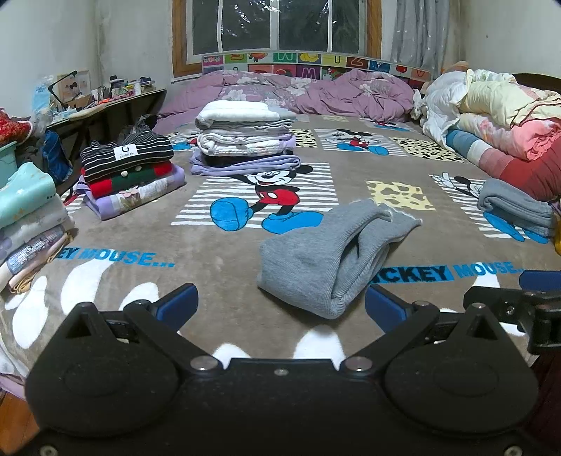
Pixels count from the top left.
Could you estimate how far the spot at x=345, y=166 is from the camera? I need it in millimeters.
680 millimetres.
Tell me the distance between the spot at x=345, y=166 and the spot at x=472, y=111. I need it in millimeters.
724 millimetres.
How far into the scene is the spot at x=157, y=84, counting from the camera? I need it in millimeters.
1657 millimetres.
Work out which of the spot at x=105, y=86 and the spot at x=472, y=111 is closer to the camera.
The spot at x=472, y=111.
